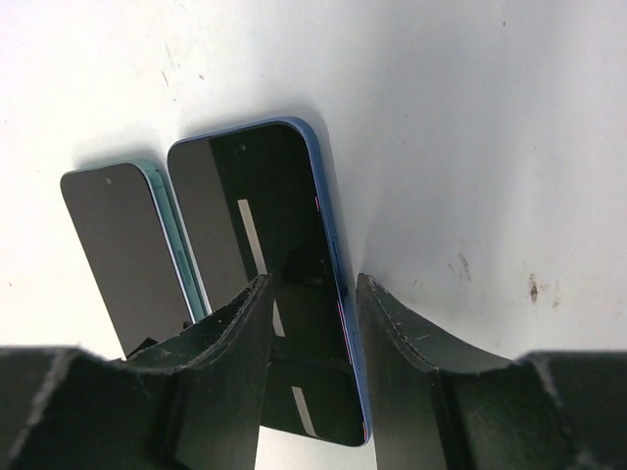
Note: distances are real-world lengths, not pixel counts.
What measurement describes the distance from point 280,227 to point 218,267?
41mm

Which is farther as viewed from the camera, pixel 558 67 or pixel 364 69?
pixel 364 69

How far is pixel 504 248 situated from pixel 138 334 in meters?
0.20

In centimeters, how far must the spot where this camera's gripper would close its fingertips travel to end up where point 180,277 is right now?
7.3

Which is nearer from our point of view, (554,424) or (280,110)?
(554,424)

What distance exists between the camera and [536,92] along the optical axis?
0.351 feet

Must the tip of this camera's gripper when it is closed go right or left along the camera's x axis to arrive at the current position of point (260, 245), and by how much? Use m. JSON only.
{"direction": "left", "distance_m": 0.022}

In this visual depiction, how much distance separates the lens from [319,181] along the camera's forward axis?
13.9cm

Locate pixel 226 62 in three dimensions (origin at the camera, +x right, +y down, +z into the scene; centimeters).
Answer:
(-3.5, -6.7, 14.5)

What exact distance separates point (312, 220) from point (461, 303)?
6.1cm

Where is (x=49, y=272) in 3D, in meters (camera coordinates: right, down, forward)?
(-0.178, 0.023, 0.251)

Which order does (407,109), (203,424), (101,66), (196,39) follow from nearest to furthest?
(203,424) → (407,109) → (196,39) → (101,66)

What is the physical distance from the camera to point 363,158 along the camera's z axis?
0.13 metres

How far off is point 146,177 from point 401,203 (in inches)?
4.47

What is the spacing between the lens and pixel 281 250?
0.502 ft

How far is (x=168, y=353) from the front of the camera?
0.07 m

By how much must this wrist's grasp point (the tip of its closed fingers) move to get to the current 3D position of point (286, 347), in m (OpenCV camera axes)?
(-0.013, 0.032, 0.021)

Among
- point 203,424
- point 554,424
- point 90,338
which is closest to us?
point 554,424

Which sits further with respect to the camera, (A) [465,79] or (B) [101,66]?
(B) [101,66]

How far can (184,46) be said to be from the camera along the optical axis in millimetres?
151

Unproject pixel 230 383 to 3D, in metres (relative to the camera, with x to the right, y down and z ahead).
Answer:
(-0.017, 0.028, 0.075)

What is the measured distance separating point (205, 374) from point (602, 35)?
122mm

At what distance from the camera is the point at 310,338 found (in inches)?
6.39

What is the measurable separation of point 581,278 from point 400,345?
0.07 metres

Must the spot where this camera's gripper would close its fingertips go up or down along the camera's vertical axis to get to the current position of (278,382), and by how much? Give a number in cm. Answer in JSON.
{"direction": "down", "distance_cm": 5.1}

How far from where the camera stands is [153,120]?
0.17 metres

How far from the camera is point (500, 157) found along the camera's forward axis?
11.6 centimetres
